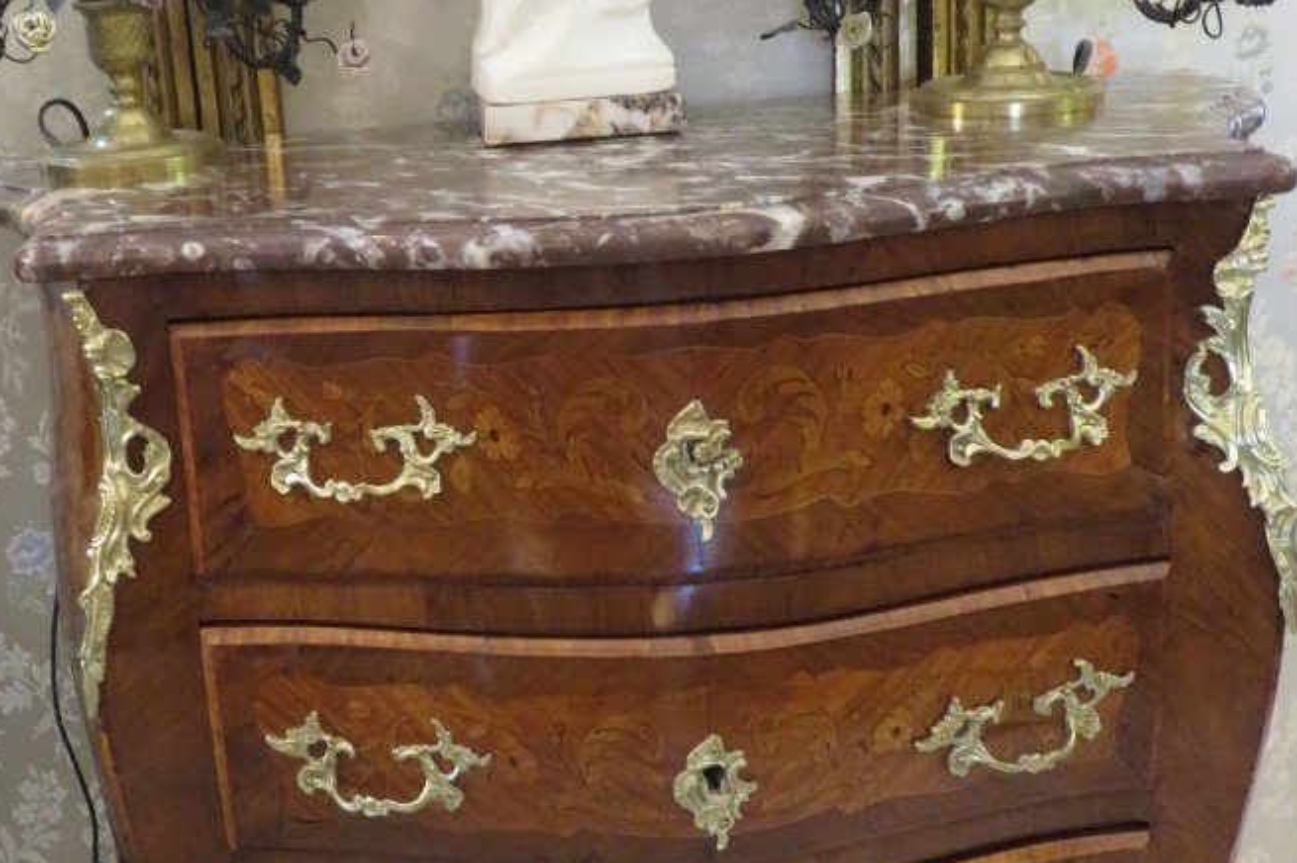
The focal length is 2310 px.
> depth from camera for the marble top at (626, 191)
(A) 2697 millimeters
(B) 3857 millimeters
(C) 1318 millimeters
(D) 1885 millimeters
C
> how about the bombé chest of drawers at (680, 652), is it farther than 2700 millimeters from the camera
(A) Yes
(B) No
B
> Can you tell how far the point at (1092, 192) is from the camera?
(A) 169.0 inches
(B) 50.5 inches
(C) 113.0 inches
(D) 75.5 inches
B
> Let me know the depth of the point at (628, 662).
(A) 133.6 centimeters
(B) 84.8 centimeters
A
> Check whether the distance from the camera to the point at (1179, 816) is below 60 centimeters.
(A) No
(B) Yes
A
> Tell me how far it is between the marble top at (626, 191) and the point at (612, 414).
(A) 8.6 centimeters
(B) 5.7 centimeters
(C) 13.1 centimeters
C
